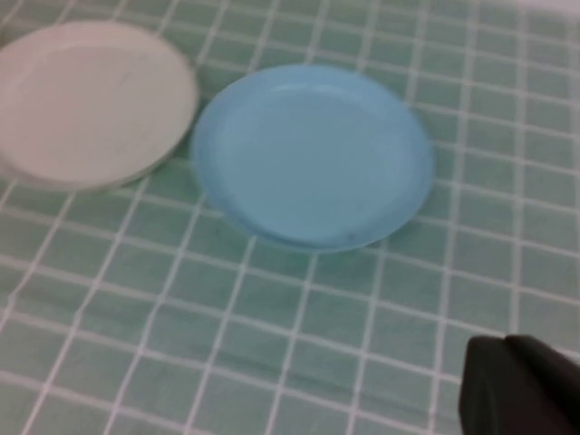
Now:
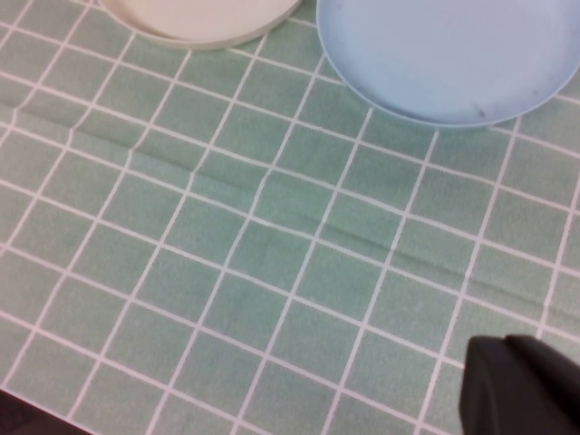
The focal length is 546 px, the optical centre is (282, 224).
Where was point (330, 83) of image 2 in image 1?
[212, 217]
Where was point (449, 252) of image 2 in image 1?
[338, 368]
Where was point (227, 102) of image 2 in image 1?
[112, 240]
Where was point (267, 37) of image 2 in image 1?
[150, 177]
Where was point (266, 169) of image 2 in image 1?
[155, 302]
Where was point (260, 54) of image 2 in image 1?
[143, 193]
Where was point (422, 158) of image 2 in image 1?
[304, 280]
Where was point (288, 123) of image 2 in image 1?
[174, 256]
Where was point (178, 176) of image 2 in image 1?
[63, 316]
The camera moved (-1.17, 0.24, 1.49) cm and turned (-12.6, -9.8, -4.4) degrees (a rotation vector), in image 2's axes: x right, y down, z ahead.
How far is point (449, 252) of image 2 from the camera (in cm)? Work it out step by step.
In image 1: (338, 368)
Lens distortion: small
With the camera's turn undone = (338, 368) rotated by (12.6, 9.8, 4.4) degrees = (425, 254)
Shift in x = 425 - 449 = -24 px
Pixels from centre = 425 - 282 = 143 px
Depth = (focal length * move right - pixels from centre * move ahead) / shift = (546 * (-1.17) - 143 * 1.49) / (-24) = (-638.82 - 213.07) / (-24) = -851.89 / (-24) = 35.5 cm
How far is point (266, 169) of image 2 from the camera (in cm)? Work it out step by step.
In image 1: (155, 302)
Lens distortion: small
With the camera's turn undone = (155, 302) rotated by (12.6, 9.8, 4.4) degrees = (250, 175)
Shift in x = 250 - 266 = -16 px
Pixels from centre = 250 - 282 = -32 px
Depth = (focal length * move right - pixels from centre * move ahead) / shift = (546 * (-1.17) - (-32) * 1.49) / (-16) = (-638.82 - (-47.68)) / (-16) = -591.14 / (-16) = 36.9 cm
